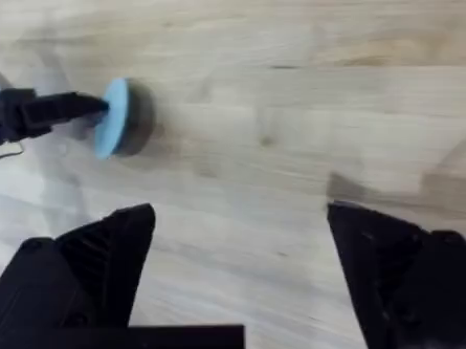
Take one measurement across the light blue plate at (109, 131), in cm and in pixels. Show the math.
True span ≈ 11.1 cm
Opposite edges: (102, 158), (122, 79)
Span in the image = √((122 − 102)² + (158 − 79)²) = 81 px
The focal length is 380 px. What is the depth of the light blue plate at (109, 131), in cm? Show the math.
Distance from the camera = focal length × true span / span in the image = 380 × 11.1 / 81 = 52.1 cm
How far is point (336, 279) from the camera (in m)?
0.41
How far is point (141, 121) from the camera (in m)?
0.53
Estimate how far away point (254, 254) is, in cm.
45.5
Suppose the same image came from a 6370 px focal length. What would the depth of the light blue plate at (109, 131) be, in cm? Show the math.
Distance from the camera = focal length × true span / span in the image = 6370 × 11.1 / 81 = 872.9 cm
